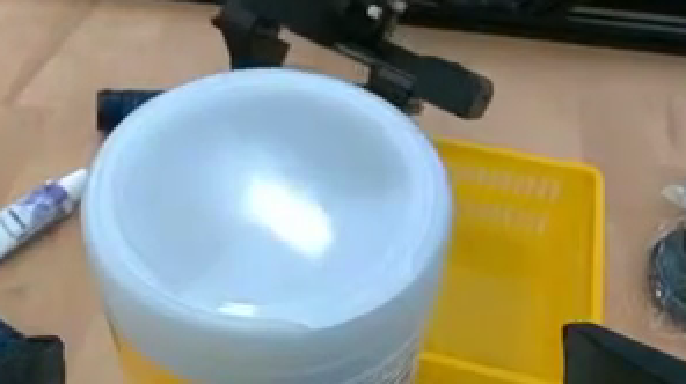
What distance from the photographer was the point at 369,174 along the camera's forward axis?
218 mm

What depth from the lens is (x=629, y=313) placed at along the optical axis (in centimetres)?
45.4

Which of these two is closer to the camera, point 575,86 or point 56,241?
point 56,241

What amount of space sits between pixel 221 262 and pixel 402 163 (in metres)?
0.062

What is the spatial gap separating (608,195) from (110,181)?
0.390 metres

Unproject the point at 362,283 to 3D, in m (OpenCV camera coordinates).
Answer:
(0.004, 0.023, 0.191)

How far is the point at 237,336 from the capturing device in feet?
0.599

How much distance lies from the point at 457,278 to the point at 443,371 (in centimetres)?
9.5

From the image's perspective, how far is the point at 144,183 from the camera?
0.683 feet

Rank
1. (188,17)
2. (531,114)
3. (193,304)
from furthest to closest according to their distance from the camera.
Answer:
(188,17)
(531,114)
(193,304)

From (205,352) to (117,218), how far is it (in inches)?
1.75

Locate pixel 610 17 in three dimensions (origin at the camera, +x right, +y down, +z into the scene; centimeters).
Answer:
(20.4, -13.5, 62.2)

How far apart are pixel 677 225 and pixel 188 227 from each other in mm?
389

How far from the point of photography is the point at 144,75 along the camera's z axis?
57.4 centimetres

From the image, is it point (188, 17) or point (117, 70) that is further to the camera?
point (188, 17)

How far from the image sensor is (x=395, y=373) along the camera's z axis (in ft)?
0.726

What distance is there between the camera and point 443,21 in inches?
24.57

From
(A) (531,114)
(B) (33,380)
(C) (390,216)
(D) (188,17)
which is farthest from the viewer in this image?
(D) (188,17)

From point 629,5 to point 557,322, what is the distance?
1.061 ft

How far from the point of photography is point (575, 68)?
0.607m

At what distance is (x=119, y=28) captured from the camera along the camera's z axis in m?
0.613

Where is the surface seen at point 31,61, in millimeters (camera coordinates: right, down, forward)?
(-250, -105, 576)

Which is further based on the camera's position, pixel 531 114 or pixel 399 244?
pixel 531 114
